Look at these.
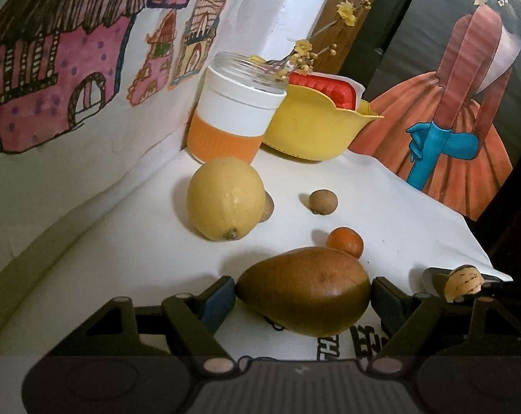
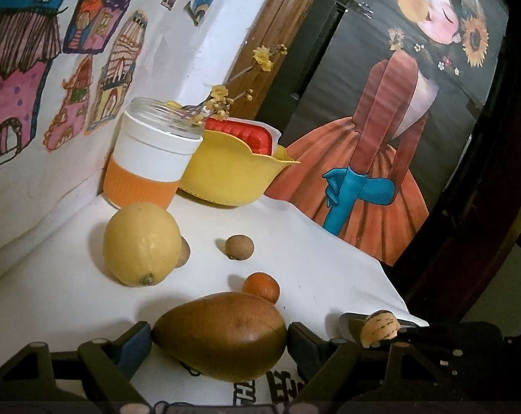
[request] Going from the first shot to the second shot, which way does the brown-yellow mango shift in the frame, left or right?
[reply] left
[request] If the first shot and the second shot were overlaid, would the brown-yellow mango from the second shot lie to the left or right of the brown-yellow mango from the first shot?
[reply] left
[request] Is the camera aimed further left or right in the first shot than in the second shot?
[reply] left
